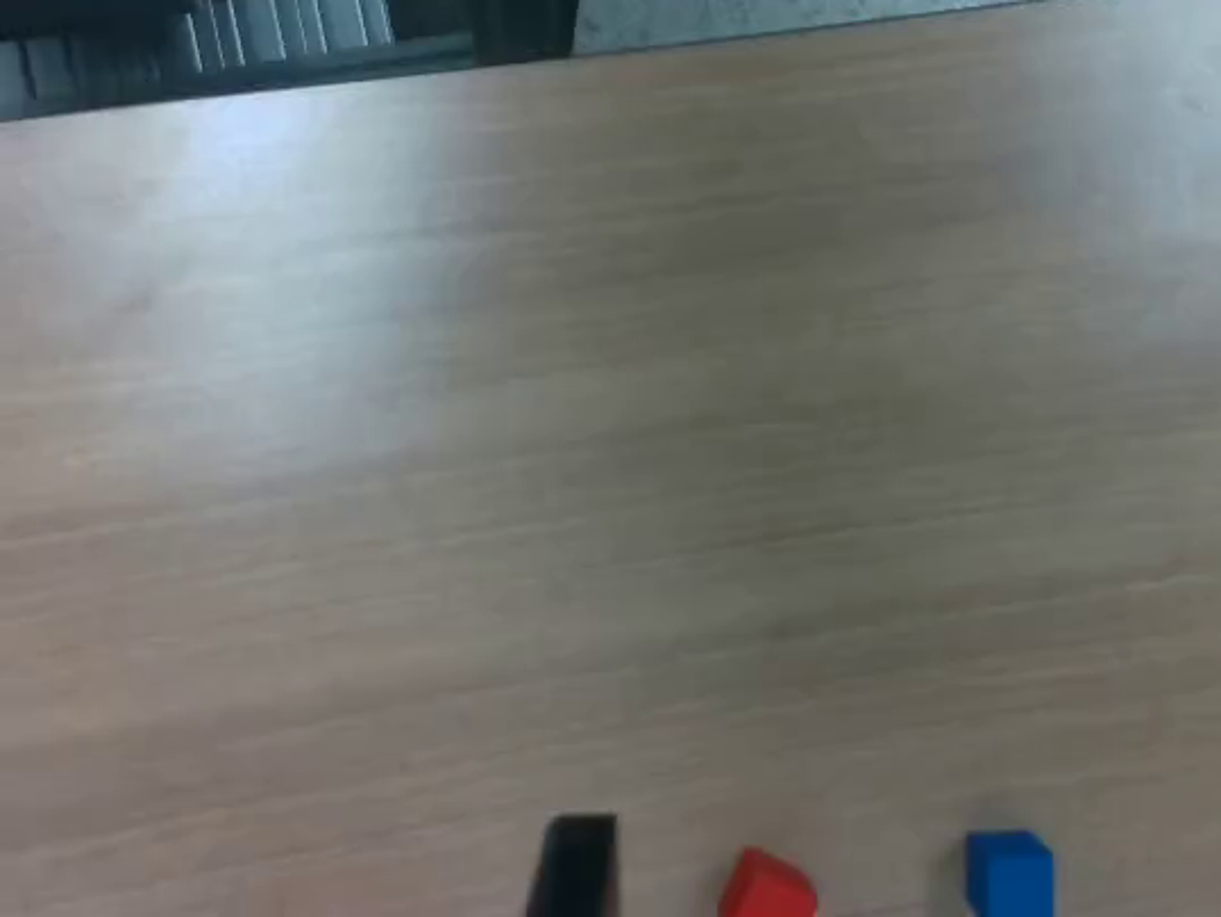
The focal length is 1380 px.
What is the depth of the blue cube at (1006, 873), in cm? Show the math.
Actual span ≈ 3.1 cm
Endpoints: (967, 873), (1054, 873)
Span in the image = 1054 - 967 = 87 px
Distance from the camera = focal length · actual span / span in the image = 1380 · 3.1 / 87 = 49.2 cm
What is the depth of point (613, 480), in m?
0.502
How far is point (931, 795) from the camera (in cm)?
52.4
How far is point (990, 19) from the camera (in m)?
0.514
